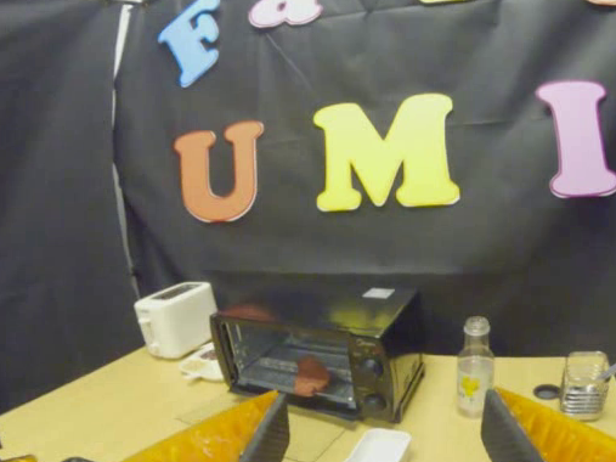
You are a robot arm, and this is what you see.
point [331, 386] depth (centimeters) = 65.4
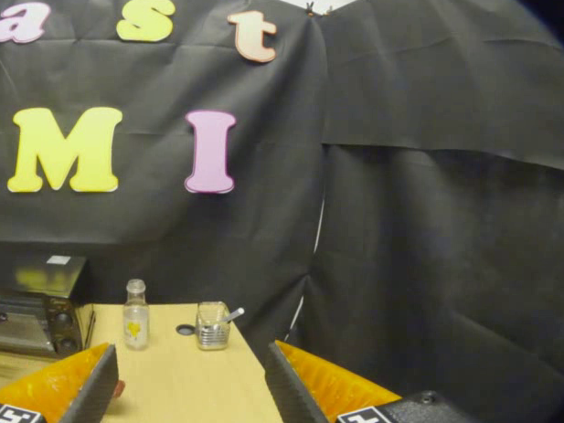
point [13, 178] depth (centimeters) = 59.6
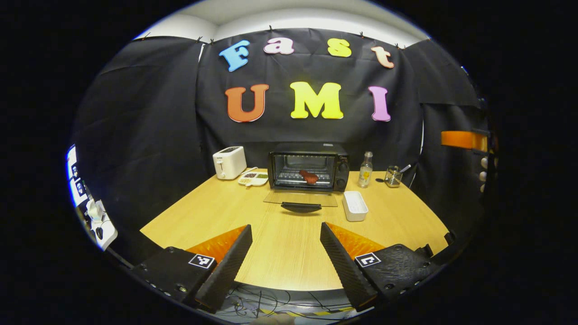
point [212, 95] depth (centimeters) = 80.8
